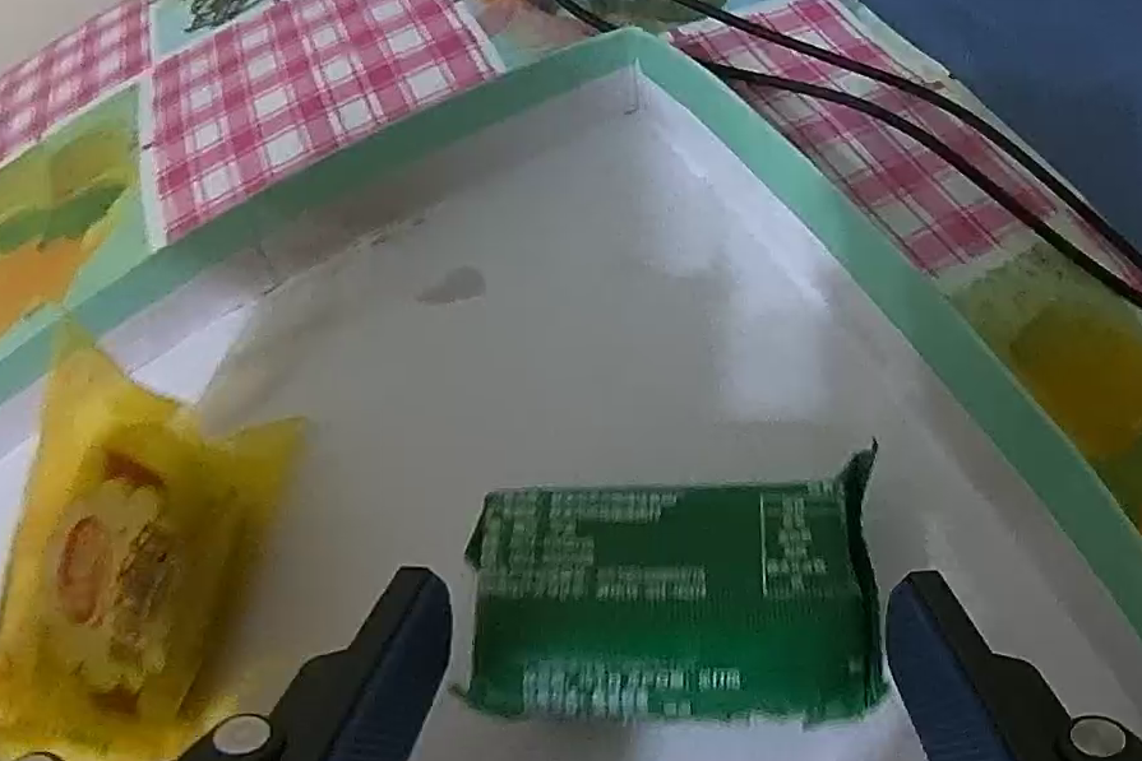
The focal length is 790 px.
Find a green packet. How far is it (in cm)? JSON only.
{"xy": [622, 602], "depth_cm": 13.1}
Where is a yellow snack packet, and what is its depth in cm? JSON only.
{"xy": [139, 528], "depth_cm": 12.4}
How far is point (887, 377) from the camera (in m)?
0.18
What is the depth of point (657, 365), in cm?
18.5
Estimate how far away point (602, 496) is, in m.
0.14
